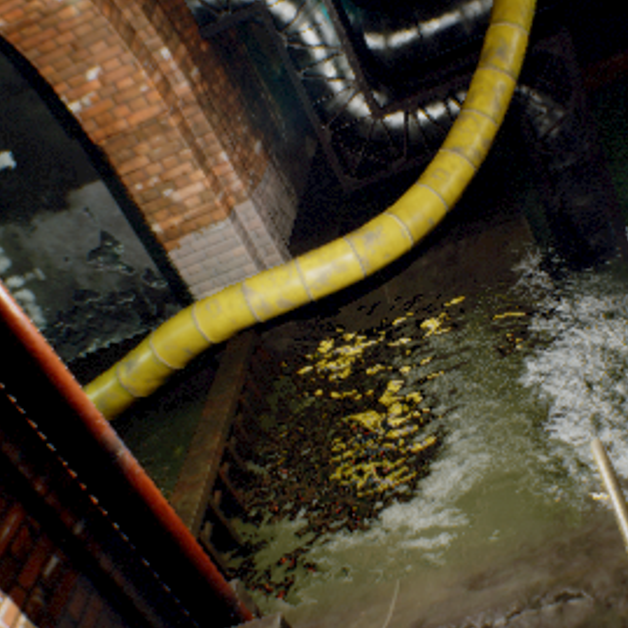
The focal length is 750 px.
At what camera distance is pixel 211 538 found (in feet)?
16.5

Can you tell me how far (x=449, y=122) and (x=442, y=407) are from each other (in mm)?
3391

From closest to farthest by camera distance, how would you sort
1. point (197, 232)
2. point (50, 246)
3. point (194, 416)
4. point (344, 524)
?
point (344, 524) < point (197, 232) < point (194, 416) < point (50, 246)

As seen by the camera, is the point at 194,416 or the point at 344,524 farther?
the point at 194,416

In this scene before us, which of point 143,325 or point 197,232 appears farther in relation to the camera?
point 143,325

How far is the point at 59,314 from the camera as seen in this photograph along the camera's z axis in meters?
8.05

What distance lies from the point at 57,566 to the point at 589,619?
7.38 ft

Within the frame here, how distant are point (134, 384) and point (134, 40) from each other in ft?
9.67

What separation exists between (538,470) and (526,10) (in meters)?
4.69

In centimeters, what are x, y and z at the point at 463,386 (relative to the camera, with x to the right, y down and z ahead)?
(126, 60, 607)

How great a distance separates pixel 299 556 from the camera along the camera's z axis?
16.1ft

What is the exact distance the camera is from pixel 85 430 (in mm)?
3087

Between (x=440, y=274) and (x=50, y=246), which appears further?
(x=50, y=246)

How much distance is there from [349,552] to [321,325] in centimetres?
288

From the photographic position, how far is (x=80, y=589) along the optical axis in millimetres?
3242

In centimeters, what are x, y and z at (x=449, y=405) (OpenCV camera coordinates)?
(111, 73, 589)

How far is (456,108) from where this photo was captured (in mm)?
7701

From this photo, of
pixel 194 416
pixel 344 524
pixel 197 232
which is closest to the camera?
pixel 344 524

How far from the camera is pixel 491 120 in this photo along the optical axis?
6.87 meters

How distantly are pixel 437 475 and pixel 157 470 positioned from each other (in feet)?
9.48

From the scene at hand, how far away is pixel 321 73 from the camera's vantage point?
7690 millimetres

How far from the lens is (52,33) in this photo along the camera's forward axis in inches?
225

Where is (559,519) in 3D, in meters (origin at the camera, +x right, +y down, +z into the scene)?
(1.40, 1.16, 4.07)
